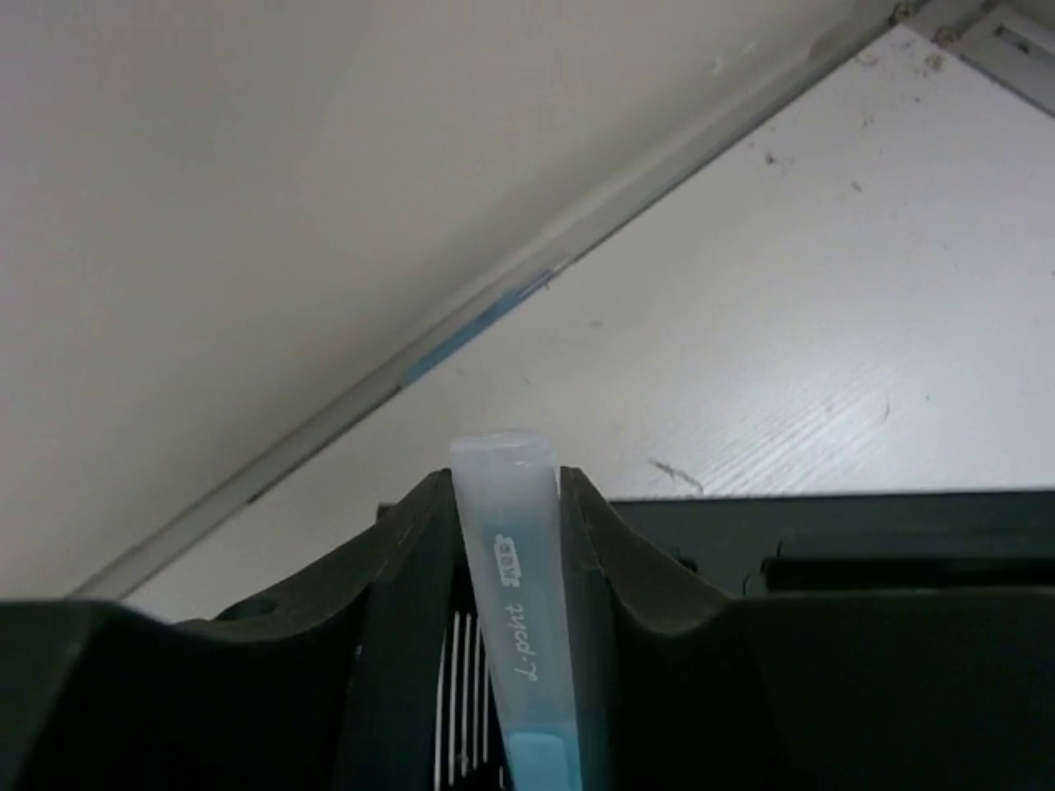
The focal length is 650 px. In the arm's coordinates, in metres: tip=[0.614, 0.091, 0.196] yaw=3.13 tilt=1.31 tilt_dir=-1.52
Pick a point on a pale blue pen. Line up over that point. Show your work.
Pale blue pen: at (503, 470)
Where the gripper would land: (507, 484)
Offset right in the image ≈ -0.001 m
Offset up in the image ≈ 0.002 m
Image right, in the arm's axes = (cos(yaw), sin(yaw)) = (cos(3.13), sin(3.13)) = (-1.000, 0.012)
Image up, in the arm's axes = (-sin(yaw), cos(yaw)) = (-0.012, -1.000)
Move = offset right * image right + offset up * image up = -0.001 * (-1.000, 0.012) + 0.002 * (-0.012, -1.000) = (0.001, -0.002) m
Target = tip + move = (0.614, 0.091) + (0.001, -0.002) = (0.615, 0.089) m
Length of the move = sqrt(0.001^2 + (-0.002)^2) = 0.002 m
Lined up before moving (within 0.02 m)? 0.002 < 0.02, so yes
